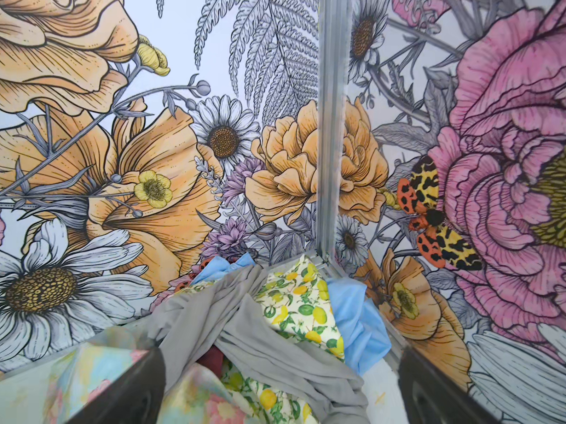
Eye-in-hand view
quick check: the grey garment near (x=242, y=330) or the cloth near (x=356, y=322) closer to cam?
grey garment
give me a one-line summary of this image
A pile of mixed fabrics sits in the corner of an enclosure with floral-print walls, with dark gripper fingers showing at the bottom edge.
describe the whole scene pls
The camera looks into the corner of an enclosure whose walls are covered in large illustrated flowers in orange, pink and white, with a metal post where the walls meet. A heap of crumpled cloth lies in the corner, including grey fabric, a white piece with yellow lemons, a light blue piece and a pastel floral piece. Two dark, blurry gripper fingers come in from the bottom of the frame.
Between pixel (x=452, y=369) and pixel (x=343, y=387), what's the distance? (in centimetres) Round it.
20
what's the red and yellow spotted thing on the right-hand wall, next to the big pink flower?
a printed butterfly or moth
